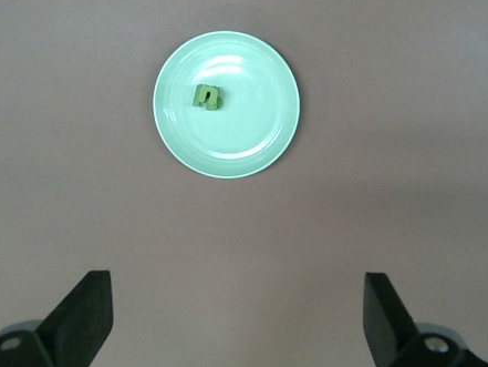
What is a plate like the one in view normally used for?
Serving or holding food
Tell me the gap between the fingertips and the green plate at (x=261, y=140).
roughly 44.5 centimetres
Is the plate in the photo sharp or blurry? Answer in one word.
Sharp
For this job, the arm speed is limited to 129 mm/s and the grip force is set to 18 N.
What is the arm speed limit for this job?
The arm speed limit is 129 mm/s.
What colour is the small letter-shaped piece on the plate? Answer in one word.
Green
